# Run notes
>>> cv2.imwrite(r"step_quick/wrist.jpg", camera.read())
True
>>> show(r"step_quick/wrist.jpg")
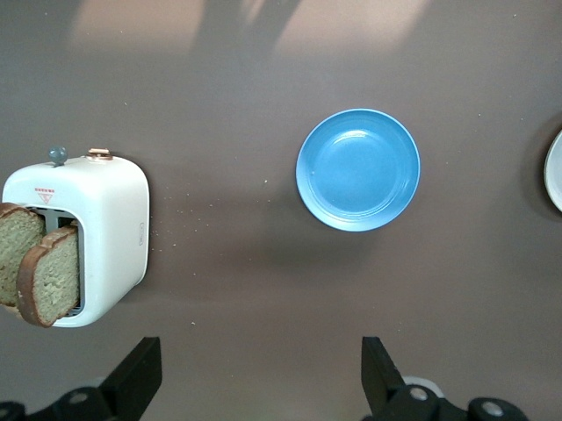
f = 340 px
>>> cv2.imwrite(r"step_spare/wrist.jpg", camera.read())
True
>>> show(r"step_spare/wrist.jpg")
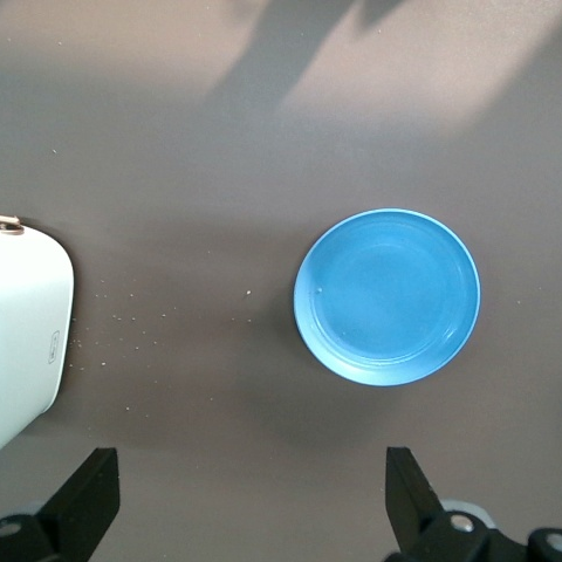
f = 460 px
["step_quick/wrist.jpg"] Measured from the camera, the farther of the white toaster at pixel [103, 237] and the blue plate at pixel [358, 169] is the blue plate.
